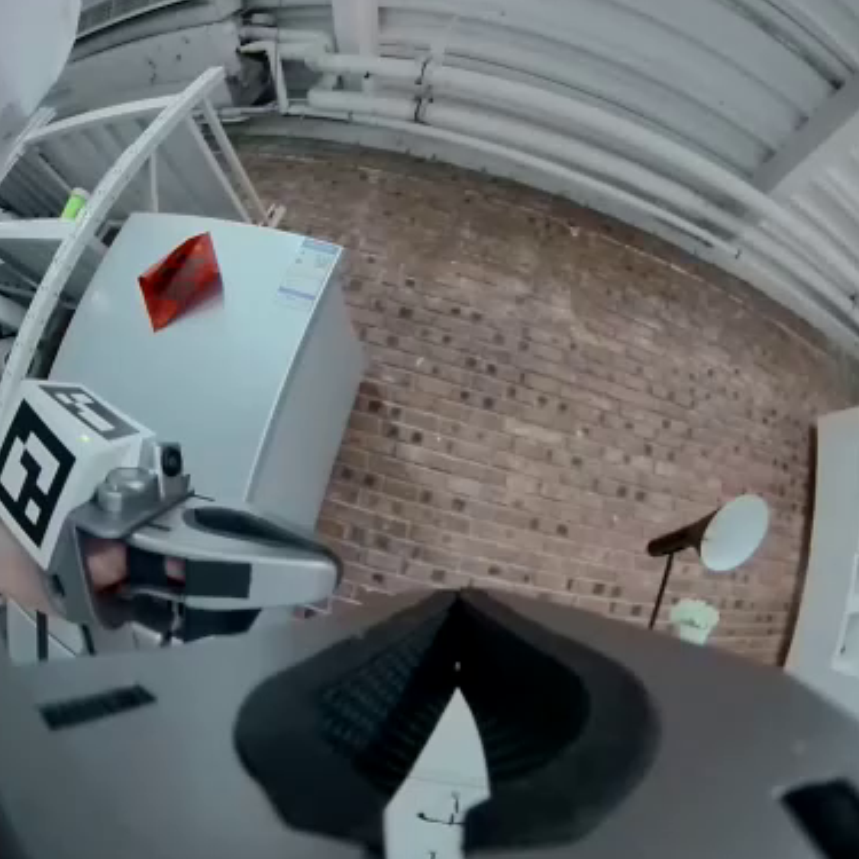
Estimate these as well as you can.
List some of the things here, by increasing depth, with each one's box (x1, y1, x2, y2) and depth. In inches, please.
- white refrigerator: [50, 213, 364, 529]; 19.0 in
- red package: [140, 234, 220, 330]; 19.3 in
- floor lamp: [646, 495, 770, 630]; 20.1 in

